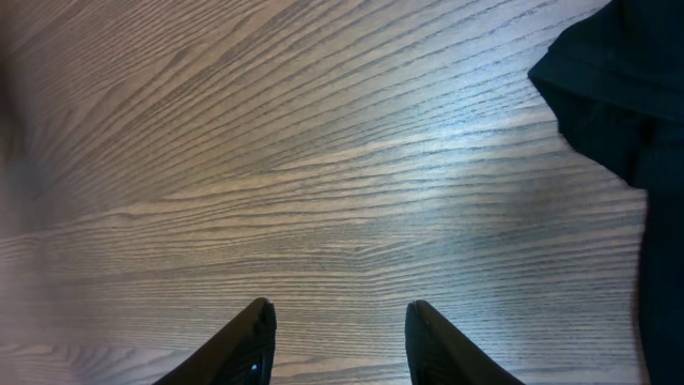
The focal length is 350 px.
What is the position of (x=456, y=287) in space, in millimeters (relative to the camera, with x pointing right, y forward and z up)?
(80, 235, -65)

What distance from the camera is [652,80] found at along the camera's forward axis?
0.159m

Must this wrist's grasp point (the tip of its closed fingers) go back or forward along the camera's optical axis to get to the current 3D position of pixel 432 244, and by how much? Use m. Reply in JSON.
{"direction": "forward", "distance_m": 0.142}

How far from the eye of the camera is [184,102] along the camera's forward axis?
310 millimetres

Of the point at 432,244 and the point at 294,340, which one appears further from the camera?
the point at 294,340

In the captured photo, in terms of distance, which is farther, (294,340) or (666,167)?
(294,340)

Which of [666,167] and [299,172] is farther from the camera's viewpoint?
[299,172]

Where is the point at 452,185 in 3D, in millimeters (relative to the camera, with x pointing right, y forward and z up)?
(74, 225, 4)

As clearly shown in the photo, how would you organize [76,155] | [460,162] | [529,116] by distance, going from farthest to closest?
[76,155] > [460,162] > [529,116]

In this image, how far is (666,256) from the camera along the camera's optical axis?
0.181m

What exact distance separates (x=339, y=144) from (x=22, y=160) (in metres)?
0.448

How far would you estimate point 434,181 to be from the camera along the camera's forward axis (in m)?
0.229

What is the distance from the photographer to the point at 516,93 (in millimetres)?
201

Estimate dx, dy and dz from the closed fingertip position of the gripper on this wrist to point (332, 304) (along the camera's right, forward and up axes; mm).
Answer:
(-5, 184, -56)

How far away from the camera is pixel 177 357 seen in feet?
1.226

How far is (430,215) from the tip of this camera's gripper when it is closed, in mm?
154

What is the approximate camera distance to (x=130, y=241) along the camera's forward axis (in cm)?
37.4

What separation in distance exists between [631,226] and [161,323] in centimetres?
41.9

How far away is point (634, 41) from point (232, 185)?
279 millimetres

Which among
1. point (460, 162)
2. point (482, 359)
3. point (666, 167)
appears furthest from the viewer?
point (460, 162)

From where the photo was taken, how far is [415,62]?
222 millimetres

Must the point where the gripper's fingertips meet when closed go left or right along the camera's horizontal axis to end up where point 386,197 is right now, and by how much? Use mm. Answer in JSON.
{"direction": "right", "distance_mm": 34}

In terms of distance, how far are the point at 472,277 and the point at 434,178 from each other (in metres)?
0.071

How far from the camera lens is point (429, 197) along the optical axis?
233 mm

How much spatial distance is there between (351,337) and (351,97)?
0.609 feet

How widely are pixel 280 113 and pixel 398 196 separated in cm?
11.1

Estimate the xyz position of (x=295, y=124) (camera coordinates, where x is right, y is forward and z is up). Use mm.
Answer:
(-33, 266, 51)
